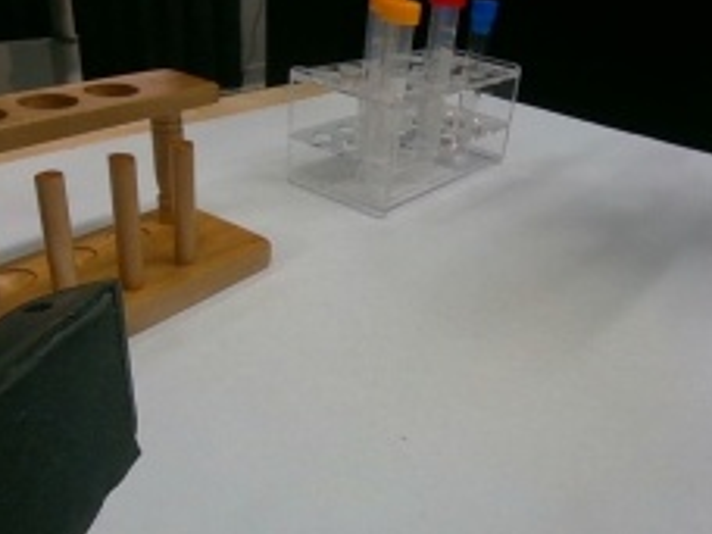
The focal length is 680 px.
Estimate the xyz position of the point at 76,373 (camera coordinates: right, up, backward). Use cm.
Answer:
(-3.0, -1.1, -7.4)

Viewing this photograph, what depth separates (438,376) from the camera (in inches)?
10.91

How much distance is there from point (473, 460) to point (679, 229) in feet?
0.894

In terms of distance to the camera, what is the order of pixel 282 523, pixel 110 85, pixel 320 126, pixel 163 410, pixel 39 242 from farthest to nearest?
pixel 320 126
pixel 39 242
pixel 110 85
pixel 163 410
pixel 282 523

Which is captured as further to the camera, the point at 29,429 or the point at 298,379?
the point at 298,379

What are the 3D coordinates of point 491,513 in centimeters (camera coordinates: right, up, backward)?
(4.4, -8.0, -21.5)

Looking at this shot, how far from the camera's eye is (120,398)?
0.270ft

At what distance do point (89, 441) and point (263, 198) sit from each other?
355 millimetres

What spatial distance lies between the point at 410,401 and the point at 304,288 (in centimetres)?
9.3

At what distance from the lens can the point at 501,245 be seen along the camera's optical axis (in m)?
0.389

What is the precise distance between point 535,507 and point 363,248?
0.617ft

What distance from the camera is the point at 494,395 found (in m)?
0.268

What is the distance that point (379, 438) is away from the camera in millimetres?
243

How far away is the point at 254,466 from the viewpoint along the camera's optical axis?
0.747 feet

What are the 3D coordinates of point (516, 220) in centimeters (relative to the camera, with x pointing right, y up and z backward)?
(10.2, 2.9, -42.4)

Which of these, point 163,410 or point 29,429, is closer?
point 29,429

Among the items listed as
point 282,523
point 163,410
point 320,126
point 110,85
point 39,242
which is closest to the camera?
point 282,523

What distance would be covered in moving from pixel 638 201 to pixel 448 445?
0.301 meters

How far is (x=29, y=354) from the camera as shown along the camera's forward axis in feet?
0.223

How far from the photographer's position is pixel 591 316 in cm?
32.6

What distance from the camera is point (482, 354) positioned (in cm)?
29.2

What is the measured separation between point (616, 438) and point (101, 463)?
0.218 m

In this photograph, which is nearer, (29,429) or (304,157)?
(29,429)
